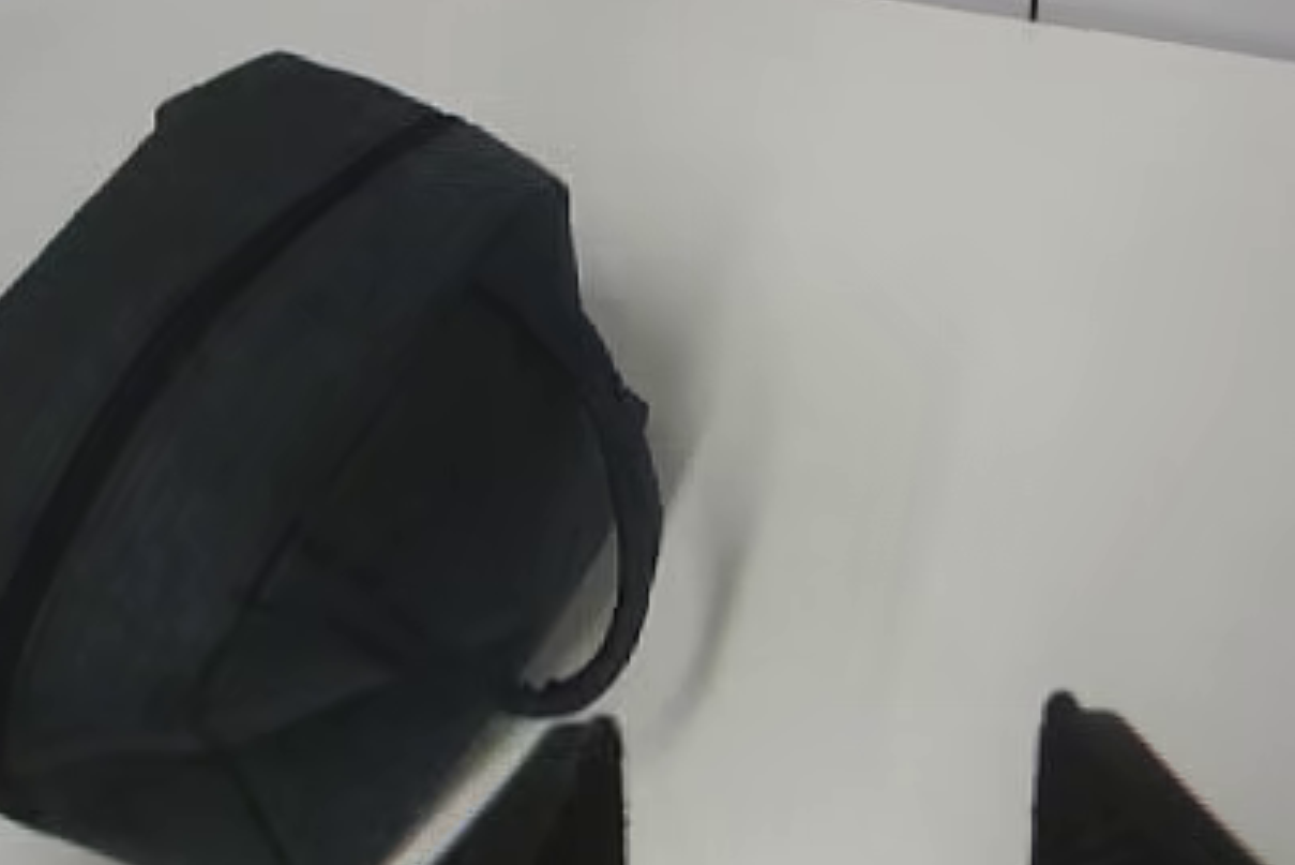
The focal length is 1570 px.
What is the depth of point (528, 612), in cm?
47.9
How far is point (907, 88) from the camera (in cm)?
71.6
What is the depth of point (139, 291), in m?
0.36
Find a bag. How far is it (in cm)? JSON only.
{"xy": [207, 548], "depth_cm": 35.2}
